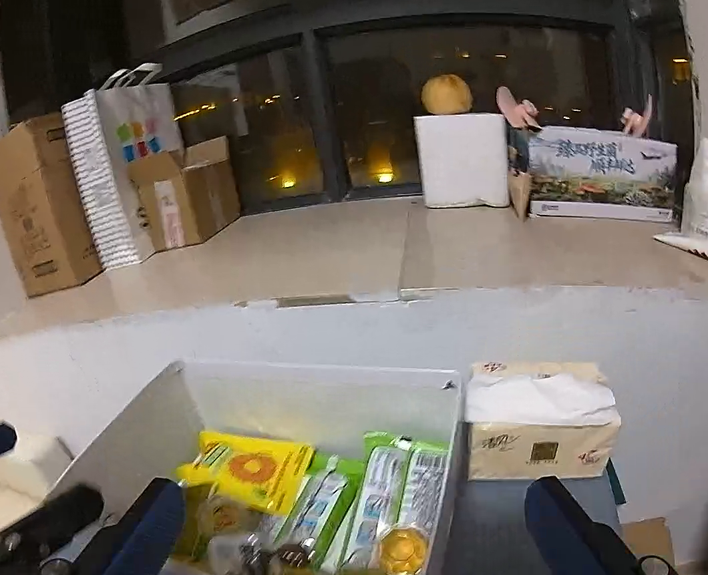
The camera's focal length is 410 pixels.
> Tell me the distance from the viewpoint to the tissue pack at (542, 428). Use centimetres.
About 29.4 cm
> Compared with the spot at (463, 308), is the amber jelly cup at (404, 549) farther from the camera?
No
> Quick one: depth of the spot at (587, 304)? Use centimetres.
About 40.2 cm
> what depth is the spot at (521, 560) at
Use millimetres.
About 250 mm
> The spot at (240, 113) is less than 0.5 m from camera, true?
No
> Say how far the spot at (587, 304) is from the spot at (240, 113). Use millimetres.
About 881 mm
